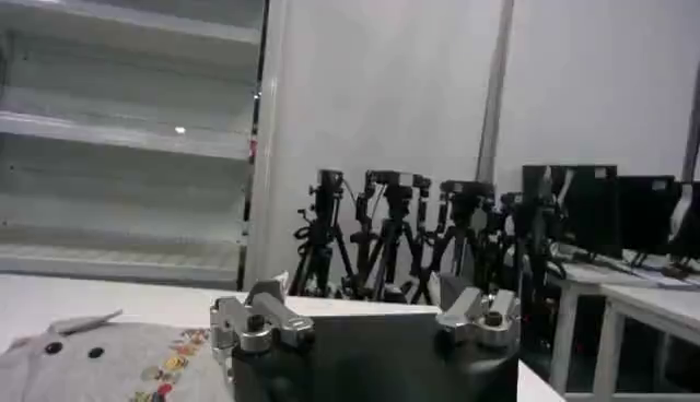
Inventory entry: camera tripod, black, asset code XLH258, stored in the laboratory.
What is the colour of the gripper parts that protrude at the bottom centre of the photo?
The protruding gripper parts are silver.

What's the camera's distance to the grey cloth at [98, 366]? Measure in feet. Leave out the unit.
1.3

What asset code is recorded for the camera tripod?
XLH258

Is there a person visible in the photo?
No, there is not.

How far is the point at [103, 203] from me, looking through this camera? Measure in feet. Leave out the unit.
4.4

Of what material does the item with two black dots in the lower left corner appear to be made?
It appears to be made of fabric.

